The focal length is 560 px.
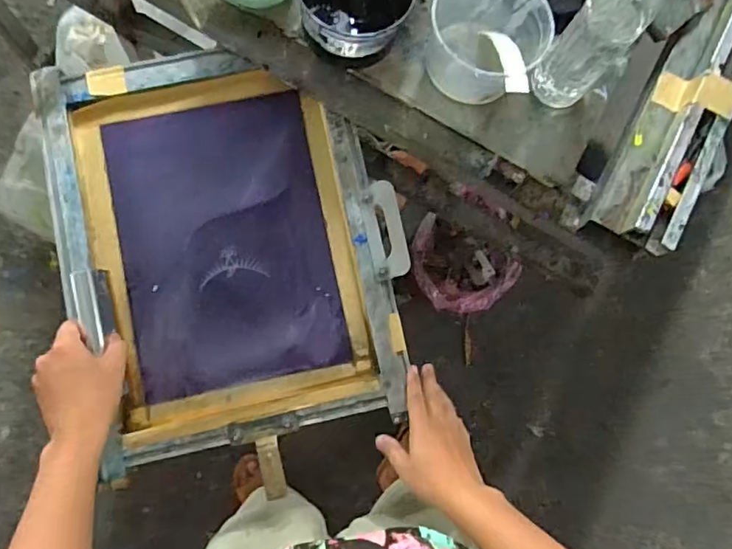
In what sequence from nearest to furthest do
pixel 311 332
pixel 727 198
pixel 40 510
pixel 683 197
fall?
pixel 40 510 → pixel 683 197 → pixel 311 332 → pixel 727 198

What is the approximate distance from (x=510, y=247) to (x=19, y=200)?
0.96 meters

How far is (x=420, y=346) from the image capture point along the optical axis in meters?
1.51

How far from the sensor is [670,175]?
643 mm

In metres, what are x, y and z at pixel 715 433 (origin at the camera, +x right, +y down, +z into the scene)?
(0.927, 0.422, 1.506)

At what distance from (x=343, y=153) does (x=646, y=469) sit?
1.19 m

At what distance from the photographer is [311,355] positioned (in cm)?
72.2

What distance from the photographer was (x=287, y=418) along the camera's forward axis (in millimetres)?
688

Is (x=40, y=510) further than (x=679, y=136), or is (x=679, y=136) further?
(x=679, y=136)

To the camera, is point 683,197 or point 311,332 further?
point 311,332

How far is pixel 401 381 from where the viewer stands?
0.70 meters

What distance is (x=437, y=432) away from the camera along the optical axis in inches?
24.03

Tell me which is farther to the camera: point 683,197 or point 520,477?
point 520,477

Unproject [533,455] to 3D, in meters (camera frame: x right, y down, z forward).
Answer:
(0.425, 0.459, 1.431)

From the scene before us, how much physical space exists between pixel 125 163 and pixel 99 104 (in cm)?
8.3

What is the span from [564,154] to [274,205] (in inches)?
14.60

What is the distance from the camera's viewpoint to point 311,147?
747 millimetres

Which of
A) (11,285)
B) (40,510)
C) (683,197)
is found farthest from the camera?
(11,285)

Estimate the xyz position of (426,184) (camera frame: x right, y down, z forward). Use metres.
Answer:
(0.082, -0.123, 0.767)

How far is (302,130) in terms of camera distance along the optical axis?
0.75 m

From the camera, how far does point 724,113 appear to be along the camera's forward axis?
66.0 cm

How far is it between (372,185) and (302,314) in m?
0.19

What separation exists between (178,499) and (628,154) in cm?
117.9
